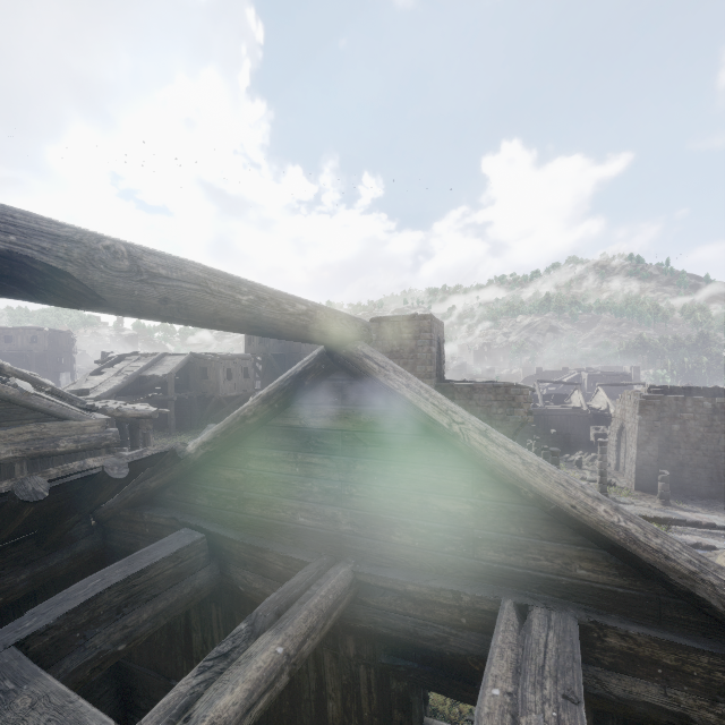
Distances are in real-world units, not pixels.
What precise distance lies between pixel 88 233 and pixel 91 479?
379 cm

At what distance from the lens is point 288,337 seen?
3389 mm

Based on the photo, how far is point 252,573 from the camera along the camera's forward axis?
4.68 meters

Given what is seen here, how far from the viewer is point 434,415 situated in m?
3.73

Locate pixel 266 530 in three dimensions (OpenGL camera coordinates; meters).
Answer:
(-1.25, -2.19, -4.71)

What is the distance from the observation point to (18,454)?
8.88 m

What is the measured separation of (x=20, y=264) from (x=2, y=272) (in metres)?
0.09

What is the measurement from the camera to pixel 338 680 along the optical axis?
174 inches

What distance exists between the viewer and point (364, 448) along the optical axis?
4.20m

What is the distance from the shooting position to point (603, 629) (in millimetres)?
3049

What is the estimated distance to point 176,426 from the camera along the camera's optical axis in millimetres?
27969

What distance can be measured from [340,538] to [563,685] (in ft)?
8.02

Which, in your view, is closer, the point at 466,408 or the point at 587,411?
the point at 466,408

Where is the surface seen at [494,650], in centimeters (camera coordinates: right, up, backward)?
(101, -220, -277)

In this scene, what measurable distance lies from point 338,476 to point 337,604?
1.27 metres

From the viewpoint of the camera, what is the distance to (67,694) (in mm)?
2566

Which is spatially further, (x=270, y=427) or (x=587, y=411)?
(x=587, y=411)

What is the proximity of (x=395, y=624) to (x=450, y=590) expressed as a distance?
2.52 feet

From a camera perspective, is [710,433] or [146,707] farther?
[710,433]

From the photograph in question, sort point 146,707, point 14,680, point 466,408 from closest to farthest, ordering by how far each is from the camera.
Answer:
point 14,680 → point 146,707 → point 466,408

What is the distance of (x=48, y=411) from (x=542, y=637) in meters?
11.6

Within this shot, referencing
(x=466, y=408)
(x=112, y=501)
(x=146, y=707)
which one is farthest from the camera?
(x=466, y=408)

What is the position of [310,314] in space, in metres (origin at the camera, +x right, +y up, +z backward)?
(-0.50, 0.47, -3.53)
